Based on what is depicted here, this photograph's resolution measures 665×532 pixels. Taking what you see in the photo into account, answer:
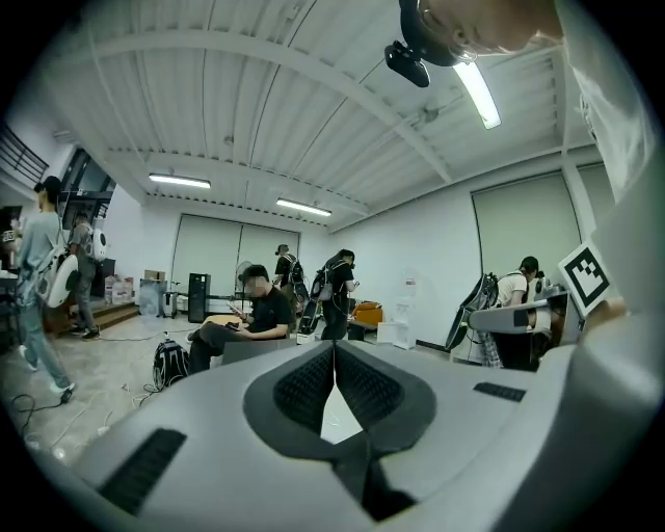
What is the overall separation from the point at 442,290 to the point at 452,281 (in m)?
0.228

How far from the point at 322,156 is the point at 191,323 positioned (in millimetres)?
3906

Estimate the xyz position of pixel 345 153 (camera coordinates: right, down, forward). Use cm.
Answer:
(18.4, -164.6, 199.9)

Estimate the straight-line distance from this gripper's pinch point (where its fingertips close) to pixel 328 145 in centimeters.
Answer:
246.6

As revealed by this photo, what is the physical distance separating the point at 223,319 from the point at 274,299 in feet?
3.921

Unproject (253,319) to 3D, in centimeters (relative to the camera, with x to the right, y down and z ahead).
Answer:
(-71.0, 47.9, 126.8)

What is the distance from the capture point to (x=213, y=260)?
3.380m

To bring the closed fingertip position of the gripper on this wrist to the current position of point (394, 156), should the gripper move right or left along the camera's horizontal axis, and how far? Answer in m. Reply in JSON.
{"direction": "right", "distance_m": 0.902}

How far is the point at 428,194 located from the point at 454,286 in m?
1.757

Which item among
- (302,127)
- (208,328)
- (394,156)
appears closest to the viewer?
(208,328)

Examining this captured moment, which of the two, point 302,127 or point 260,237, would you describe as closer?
point 302,127

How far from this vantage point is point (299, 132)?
163.0 cm

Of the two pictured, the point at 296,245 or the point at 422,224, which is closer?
the point at 422,224

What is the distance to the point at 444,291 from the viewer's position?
222.7 cm

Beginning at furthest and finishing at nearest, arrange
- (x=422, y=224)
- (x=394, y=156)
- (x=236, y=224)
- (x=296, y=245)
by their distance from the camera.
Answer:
(x=296, y=245) → (x=236, y=224) → (x=422, y=224) → (x=394, y=156)

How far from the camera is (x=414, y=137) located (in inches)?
55.87

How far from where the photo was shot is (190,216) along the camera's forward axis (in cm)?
306.6

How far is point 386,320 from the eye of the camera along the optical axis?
3.103 m

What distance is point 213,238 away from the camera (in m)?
3.376

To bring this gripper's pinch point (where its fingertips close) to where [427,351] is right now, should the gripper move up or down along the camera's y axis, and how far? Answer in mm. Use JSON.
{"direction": "down", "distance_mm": 1325}

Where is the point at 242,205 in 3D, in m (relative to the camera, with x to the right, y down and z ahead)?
(-2.346, -1.580, 3.608)

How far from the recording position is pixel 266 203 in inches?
140.64

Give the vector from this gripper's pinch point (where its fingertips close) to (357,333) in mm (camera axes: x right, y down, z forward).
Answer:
(75, 169, 380)

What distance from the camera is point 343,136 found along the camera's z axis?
1.698 meters

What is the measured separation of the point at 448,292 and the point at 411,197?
1.837 metres

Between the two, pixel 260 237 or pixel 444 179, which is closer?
pixel 444 179

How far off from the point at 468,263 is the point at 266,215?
4.629 metres
